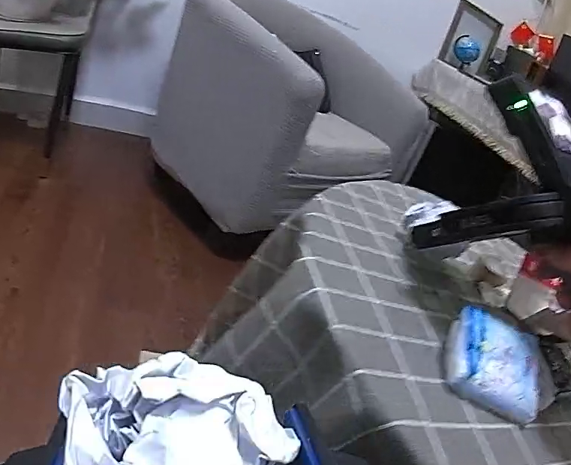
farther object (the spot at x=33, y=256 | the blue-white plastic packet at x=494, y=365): the spot at x=33, y=256
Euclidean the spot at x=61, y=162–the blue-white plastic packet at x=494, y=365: 54 inches
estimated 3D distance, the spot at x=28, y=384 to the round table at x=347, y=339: 26 inches
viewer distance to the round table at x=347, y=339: 10 inches
